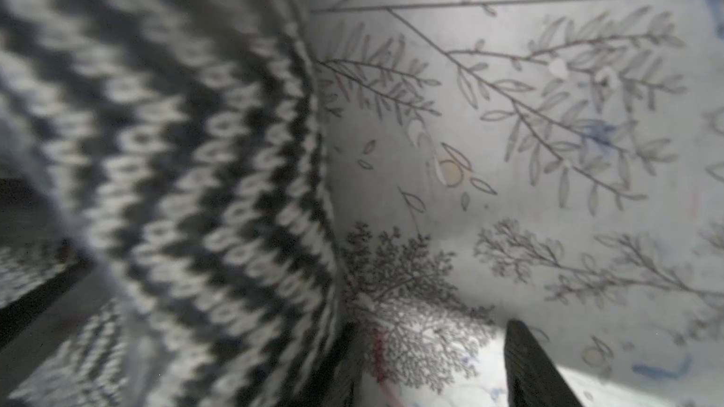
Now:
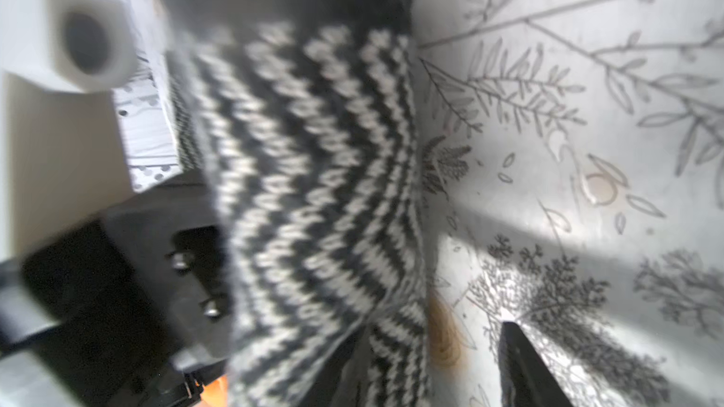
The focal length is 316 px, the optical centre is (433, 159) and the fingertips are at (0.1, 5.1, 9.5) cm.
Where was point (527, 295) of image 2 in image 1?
[384, 275]
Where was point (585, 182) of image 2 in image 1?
[438, 167]
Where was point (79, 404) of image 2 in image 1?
out of view
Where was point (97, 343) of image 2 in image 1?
out of view
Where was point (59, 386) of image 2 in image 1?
out of view
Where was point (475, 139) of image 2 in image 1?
[334, 124]
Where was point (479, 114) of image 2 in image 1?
[338, 98]
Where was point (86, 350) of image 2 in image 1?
out of view
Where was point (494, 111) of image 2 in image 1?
[355, 97]
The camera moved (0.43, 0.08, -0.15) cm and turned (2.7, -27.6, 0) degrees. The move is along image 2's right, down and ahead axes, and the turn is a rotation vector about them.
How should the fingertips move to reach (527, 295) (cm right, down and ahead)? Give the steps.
Same point in image 1: (384, 275)
Lens distortion: small
Corrected for the turn = (384, 275) rotated by (-2.7, 27.6, 0) degrees = (541, 298)
Disparity in x = 541 - 527 = 14 px
Pixels from centre = 541 - 433 = 108 px
Depth = (focal length * move right - pixels from centre * move ahead) / disparity = (316 * 0.43 - 108 * (-0.15)) / 14 = (135.88 - (-16.2)) / 14 = 152.08 / 14 = 10.9 cm
Right of the camera: about 3.3 cm
Down from the camera: about 4.3 cm
From the fingertips = (right, down, depth) - fingertips = (3.3, 4.3, 10.9) - (0.1, 5.1, 9.5) = (3.2, -0.8, 1.4) cm
Between the fingers? no
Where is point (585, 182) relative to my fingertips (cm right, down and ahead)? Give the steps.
Same point in image 1: (438, 167)
Lens distortion: small
Corrected for the turn = (438, 167) rotated by (-2.7, 27.6, 0) degrees = (605, 184)
Disparity in x = 605 - 585 = 20 px
Pixels from centre = 605 - 433 = 172 px
Depth = (focal length * move right - pixels from centre * move ahead) / disparity = (316 * 0.43 - 172 * (-0.15)) / 20 = (135.88 - (-25.8)) / 20 = 161.68 / 20 = 8.1 cm
Right of the camera = (x - centre x) * depth / focal length = (585 - 433) * 8.1 / 316 = 3.9 cm
Down from the camera = (y - centre y) * depth / focal length = (182 - 159) * 8.1 / 316 = 0.6 cm
From the fingertips = (right, down, depth) - fingertips = (3.9, 0.6, 8.1) - (0.1, 5.1, 9.5) = (3.8, -4.5, -1.4) cm
Between the fingers? no
